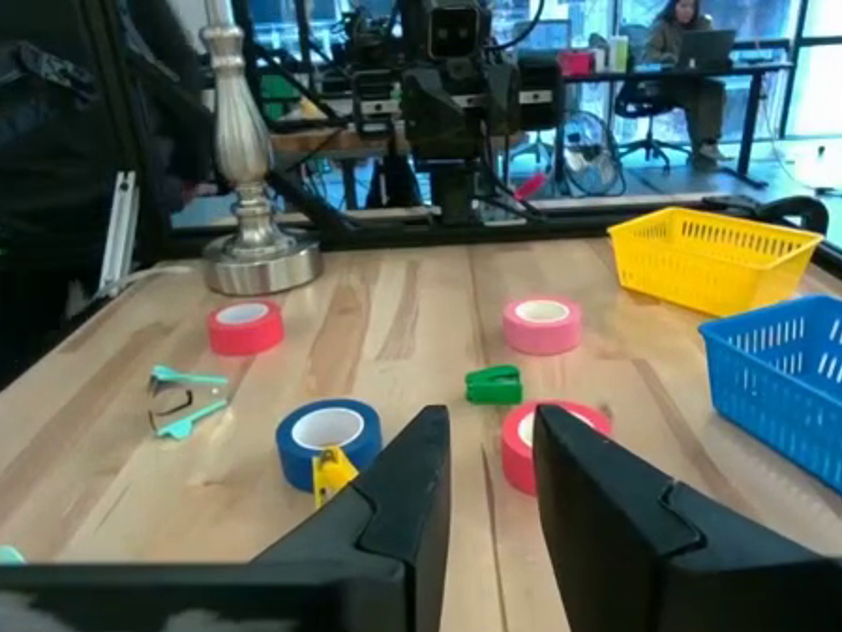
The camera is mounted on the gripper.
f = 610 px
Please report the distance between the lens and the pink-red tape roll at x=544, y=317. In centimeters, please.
49.2
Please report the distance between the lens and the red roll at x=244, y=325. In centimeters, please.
49.4
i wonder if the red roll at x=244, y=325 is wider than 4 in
No
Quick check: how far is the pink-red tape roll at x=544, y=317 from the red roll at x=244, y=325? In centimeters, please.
24.2
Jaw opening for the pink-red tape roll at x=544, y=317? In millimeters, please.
61
